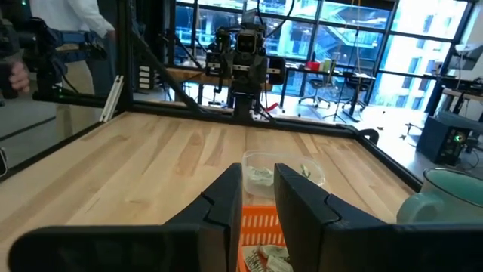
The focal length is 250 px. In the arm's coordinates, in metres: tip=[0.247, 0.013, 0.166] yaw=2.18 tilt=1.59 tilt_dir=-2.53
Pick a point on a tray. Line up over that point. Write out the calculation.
Tray: at (259, 226)
Spot straight below the gripper: below the image
Offset right in the image ≈ 0.028 m
Offset up in the image ≈ 0.151 m
Image right, in the arm's axes = (cos(yaw), sin(yaw)) = (cos(2.18), sin(2.18)) = (-0.572, 0.820)
Image up, in the arm's axes = (-sin(yaw), cos(yaw)) = (-0.820, -0.572)
Move = offset right × image right + offset up × image up = 0.028 × (-0.572, 0.820) + 0.151 × (-0.820, -0.572) = (-0.140, -0.063) m
Target = tip + move = (0.247, 0.013) + (-0.140, -0.063) = (0.107, -0.050) m
Distance to move = √((-0.140)² + (-0.063)²) = 0.154 m
Lined up before the move (within 0.02 m)? 0.154 ≥ 0.02, so no
